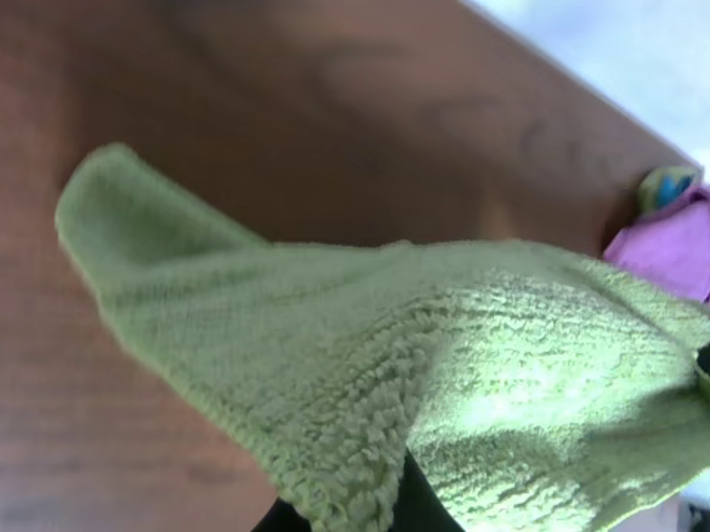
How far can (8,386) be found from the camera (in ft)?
0.67

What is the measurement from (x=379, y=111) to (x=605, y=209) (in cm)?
37.6

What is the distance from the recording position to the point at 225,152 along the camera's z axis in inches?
10.35

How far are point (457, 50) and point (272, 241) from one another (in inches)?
9.08

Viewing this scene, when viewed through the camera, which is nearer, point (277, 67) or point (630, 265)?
point (277, 67)

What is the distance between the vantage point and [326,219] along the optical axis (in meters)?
0.31

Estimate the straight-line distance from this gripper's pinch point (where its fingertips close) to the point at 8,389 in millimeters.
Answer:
183

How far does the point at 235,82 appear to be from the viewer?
0.27 meters

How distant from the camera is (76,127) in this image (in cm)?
21.6

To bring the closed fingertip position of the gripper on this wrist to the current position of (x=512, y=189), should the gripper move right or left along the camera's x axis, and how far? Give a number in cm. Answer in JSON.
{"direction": "right", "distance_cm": 14.8}

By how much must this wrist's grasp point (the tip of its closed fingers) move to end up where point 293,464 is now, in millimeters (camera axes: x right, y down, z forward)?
(-7, -4, -24)

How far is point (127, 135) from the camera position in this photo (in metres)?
0.23

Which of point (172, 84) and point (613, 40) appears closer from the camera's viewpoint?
point (172, 84)

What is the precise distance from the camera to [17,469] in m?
0.21

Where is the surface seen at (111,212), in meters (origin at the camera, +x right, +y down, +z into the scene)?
(-0.115, -0.026, 0.225)

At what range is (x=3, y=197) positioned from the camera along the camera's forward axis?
199 millimetres

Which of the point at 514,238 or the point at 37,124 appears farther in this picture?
the point at 514,238

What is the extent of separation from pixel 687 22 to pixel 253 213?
1.480ft

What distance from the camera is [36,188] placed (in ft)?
0.68

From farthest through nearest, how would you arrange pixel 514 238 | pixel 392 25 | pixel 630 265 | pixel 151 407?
1. pixel 630 265
2. pixel 514 238
3. pixel 392 25
4. pixel 151 407

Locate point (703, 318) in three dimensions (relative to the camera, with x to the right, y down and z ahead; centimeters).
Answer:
(16.8, 2.5, 23.1)

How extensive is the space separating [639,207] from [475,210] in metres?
0.35

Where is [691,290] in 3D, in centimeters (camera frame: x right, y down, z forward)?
(41.5, 3.0, 59.2)

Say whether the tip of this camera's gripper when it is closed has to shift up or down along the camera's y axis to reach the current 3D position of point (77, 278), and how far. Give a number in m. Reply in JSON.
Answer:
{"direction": "up", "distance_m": 0.028}

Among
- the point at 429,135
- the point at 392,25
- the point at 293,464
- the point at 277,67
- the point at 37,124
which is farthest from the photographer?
the point at 429,135

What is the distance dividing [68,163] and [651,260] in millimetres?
602

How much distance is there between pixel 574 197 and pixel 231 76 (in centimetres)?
40.7
